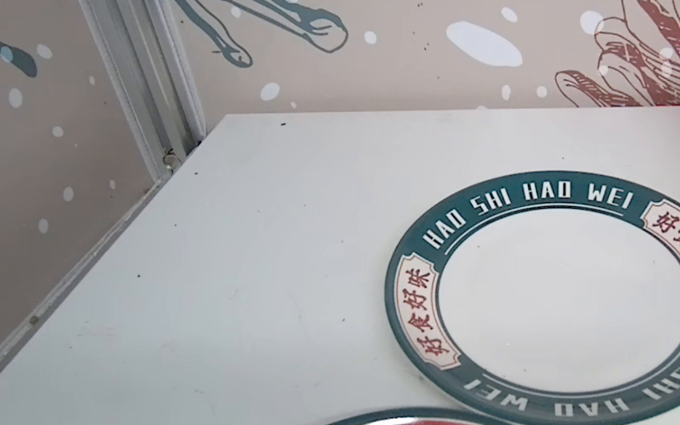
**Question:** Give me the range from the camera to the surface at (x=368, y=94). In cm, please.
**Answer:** ~51 centimetres

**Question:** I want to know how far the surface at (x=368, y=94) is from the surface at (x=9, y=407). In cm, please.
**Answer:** ~31 centimetres

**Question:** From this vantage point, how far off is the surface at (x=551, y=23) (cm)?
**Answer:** ~43 centimetres

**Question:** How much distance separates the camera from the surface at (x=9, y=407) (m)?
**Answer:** ~0.31 metres

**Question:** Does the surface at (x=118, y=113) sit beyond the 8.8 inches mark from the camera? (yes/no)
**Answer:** yes

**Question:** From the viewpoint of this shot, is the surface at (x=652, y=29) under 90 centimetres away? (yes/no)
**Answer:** yes

